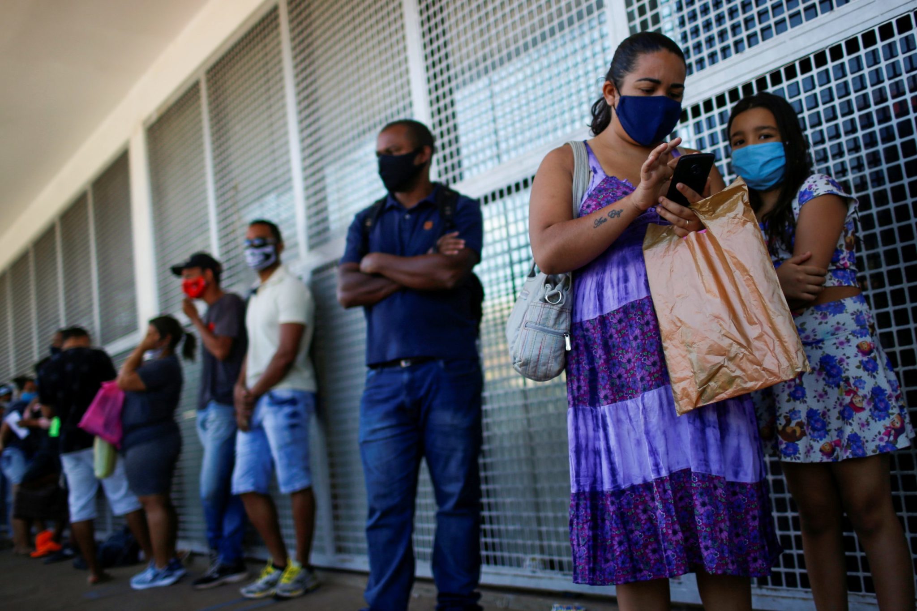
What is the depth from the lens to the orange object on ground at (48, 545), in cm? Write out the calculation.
Edge pixels: (30, 556), (61, 544)
Real span parallel to the image plane ~ 31.0 cm
Span in pixels = sqrt((61 - 30)**2 + (556 - 544)**2) = 33 px
Focal length ~ 680 px
Depth = focal length * real span / span in pixels = 680 * 31.0 / 33 = 638.8 cm
